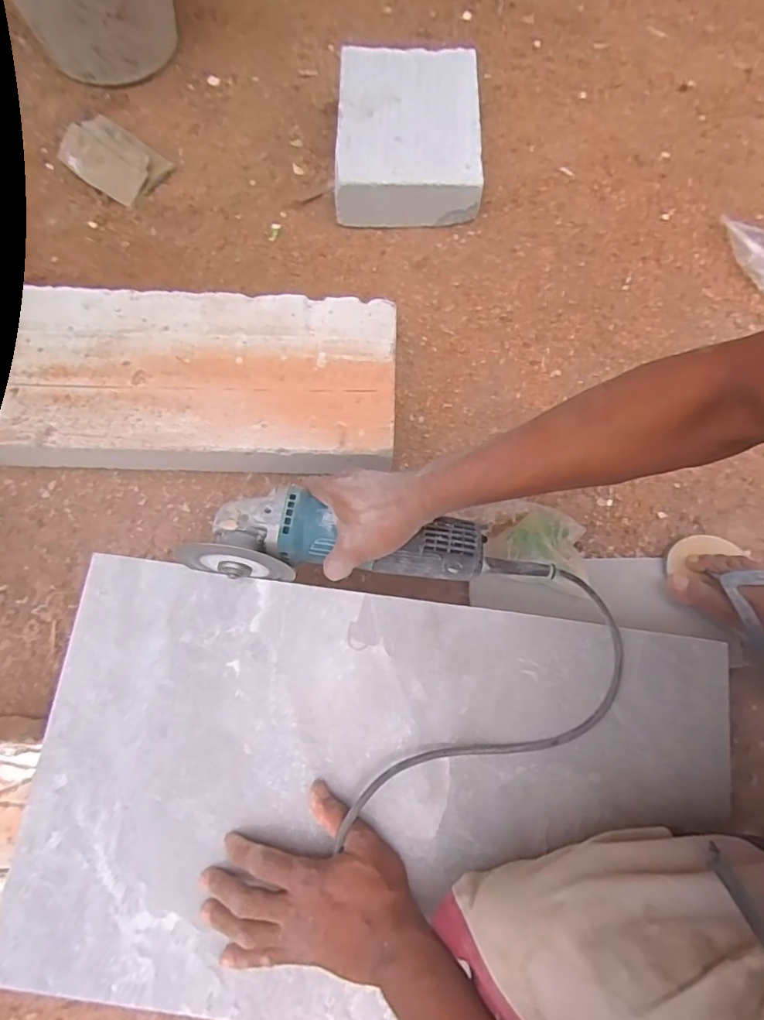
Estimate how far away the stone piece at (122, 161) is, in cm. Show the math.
Endpoints: (67, 126), (152, 188)
True size: about 14.9 cm
Size in the image = sqrt((152 - 67)^2 + (188 - 126)^2) = 105 px
Focal length: about 520 px
Distance = focal length * true size / size in the image = 520 * 14.9 / 105 = 73.8 cm
